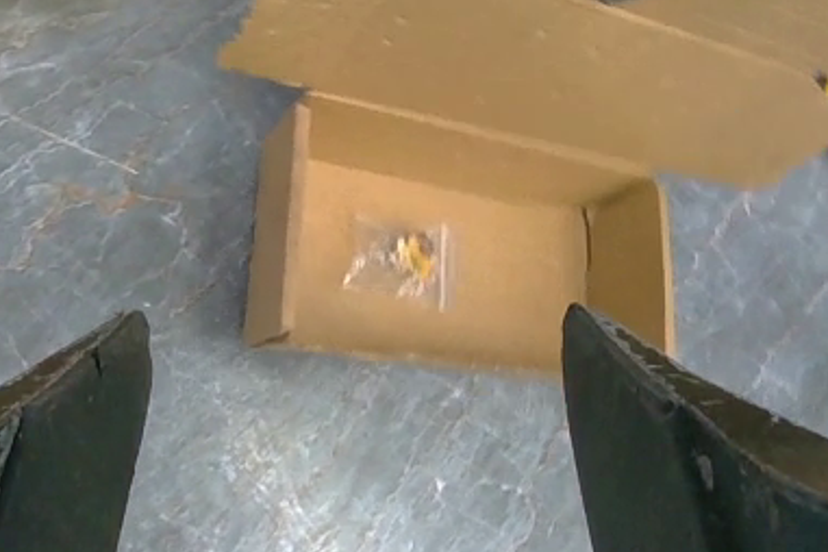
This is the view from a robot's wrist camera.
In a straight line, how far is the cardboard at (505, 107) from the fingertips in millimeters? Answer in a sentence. The distance from the fingertips to the cardboard is 207 mm.
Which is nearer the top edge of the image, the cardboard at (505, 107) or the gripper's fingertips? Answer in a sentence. The cardboard at (505, 107) is closer to the top edge than the gripper's fingertips.
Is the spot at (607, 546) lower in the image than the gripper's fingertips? Yes.
